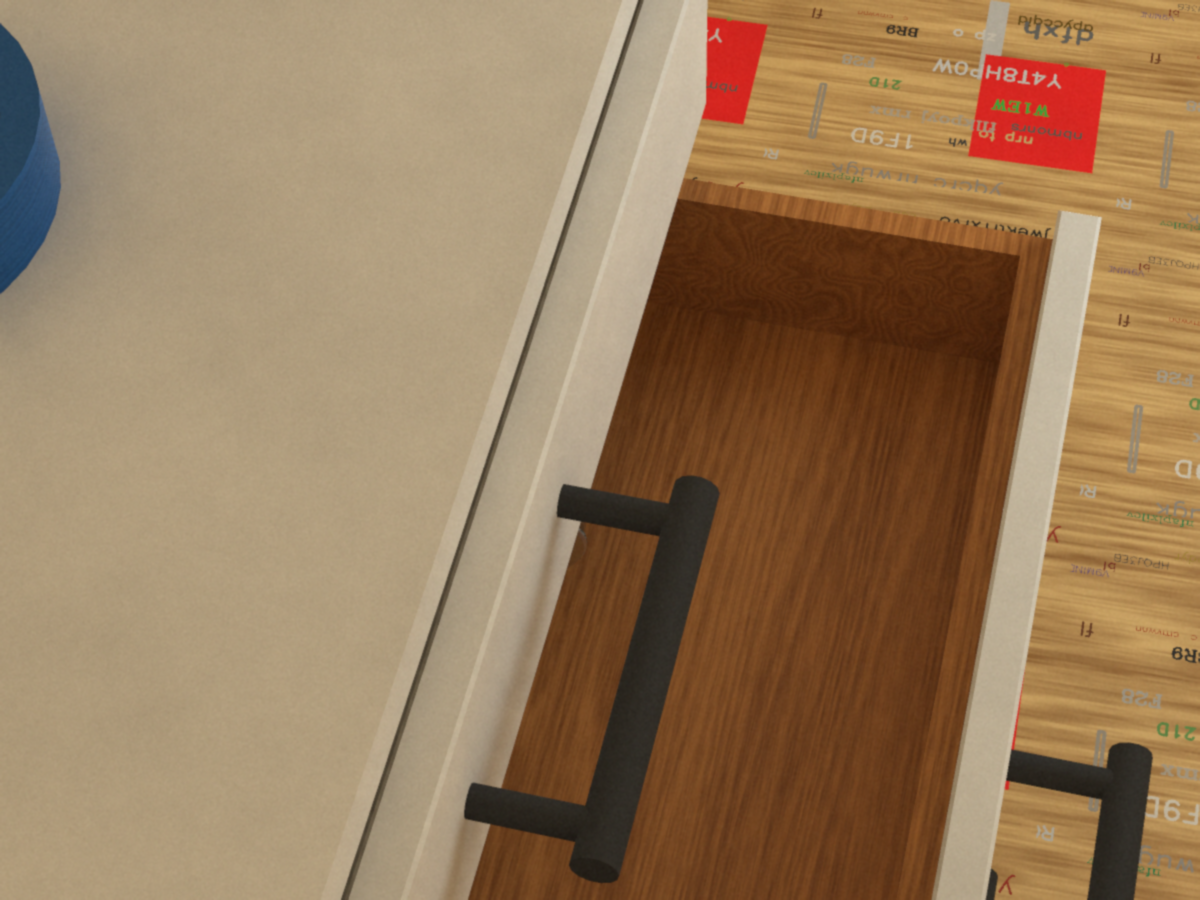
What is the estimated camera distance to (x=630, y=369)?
753mm

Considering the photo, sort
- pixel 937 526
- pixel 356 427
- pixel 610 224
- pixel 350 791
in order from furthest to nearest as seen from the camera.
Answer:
pixel 937 526 > pixel 610 224 > pixel 356 427 > pixel 350 791

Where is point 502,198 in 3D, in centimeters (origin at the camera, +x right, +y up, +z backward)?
(-2.2, 5.7, -58.4)

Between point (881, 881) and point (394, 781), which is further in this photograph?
point (881, 881)

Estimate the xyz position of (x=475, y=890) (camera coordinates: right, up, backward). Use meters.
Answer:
(-0.032, -0.113, -0.656)

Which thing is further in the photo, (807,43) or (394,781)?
(807,43)

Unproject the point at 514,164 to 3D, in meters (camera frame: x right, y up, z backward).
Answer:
(-0.020, 0.066, -0.590)

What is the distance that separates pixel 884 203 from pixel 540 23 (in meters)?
0.533

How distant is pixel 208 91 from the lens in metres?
0.606

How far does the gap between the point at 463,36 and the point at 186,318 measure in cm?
10.4

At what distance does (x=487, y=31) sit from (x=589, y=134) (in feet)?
0.117

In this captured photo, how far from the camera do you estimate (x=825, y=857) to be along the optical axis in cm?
65.9

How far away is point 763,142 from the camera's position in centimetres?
115.4

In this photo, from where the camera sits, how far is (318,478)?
0.539 meters

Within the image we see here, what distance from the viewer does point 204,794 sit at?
49.6 centimetres

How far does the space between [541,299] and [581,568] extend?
13.0 cm

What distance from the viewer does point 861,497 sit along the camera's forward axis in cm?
72.4

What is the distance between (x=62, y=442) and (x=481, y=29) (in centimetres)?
14.9

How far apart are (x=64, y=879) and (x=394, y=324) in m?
0.145

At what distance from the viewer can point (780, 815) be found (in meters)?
0.666

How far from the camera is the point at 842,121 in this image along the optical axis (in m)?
1.160

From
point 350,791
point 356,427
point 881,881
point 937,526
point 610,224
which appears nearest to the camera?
point 350,791

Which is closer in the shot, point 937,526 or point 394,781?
point 394,781
